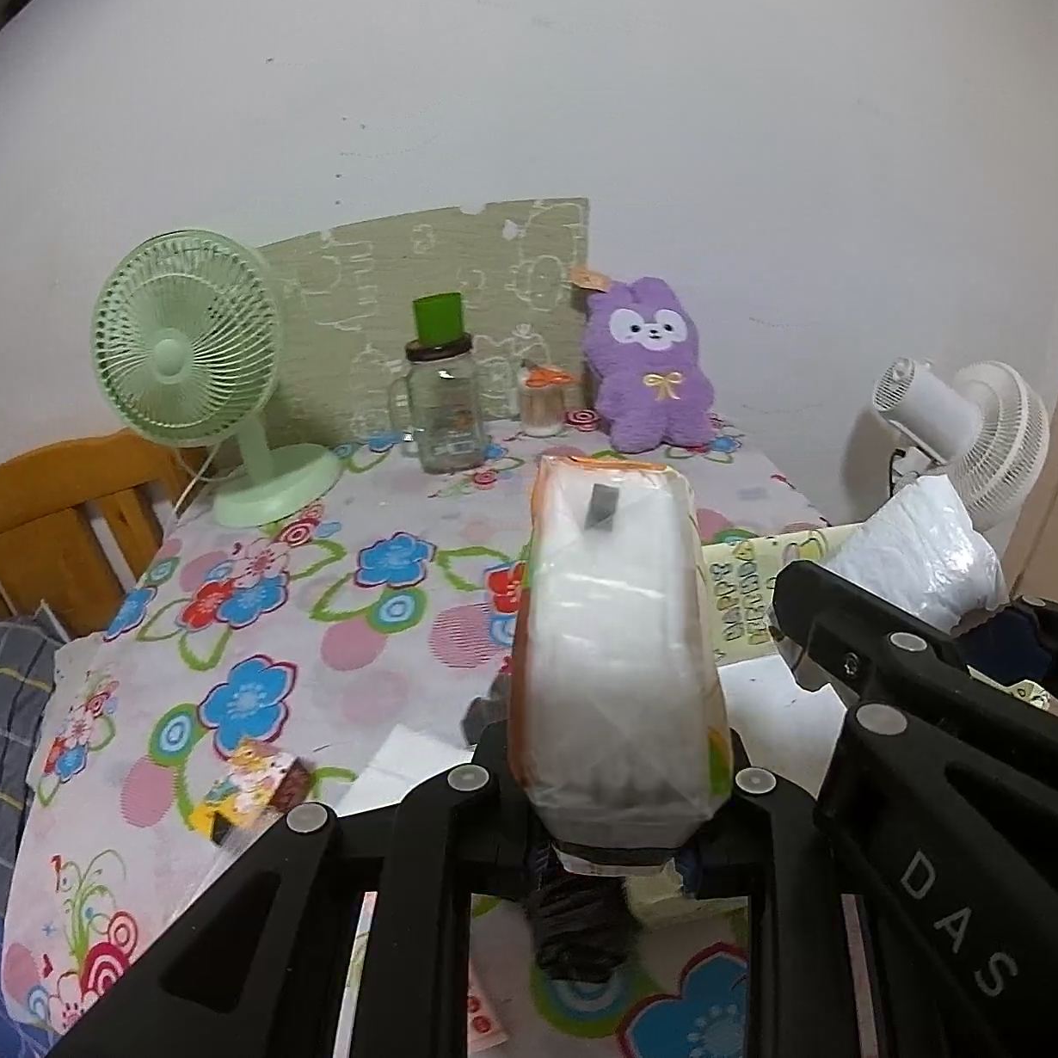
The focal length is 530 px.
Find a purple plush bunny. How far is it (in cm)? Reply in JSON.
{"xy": [638, 337], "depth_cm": 56.1}
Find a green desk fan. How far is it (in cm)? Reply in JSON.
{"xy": [184, 322], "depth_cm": 31.7}
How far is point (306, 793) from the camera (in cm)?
24.5
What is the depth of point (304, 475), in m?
0.53
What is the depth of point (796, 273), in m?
0.65
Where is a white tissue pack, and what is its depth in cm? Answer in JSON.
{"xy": [619, 741], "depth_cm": 6.1}
